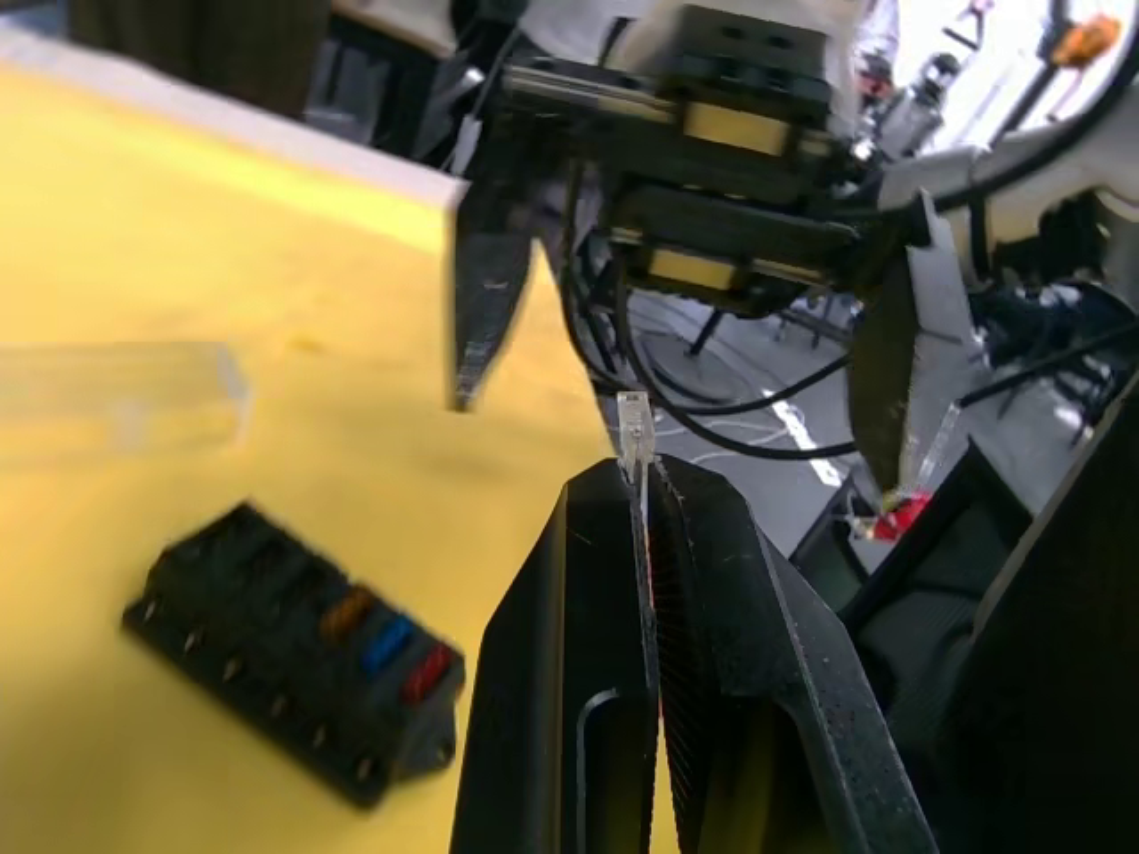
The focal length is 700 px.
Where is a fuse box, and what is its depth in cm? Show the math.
Location: (294, 650)
Endpoints: (170, 547), (451, 762)
Span in pixels = sqrt((451 - 170)**2 + (762 - 547)**2) = 354 px
Real span ~ 9.9 cm
Depth = focal length * real span / span in pixels = 700 * 9.9 / 354 = 19.6 cm
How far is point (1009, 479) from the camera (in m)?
0.49
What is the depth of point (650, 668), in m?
0.06
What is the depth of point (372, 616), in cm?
19.5
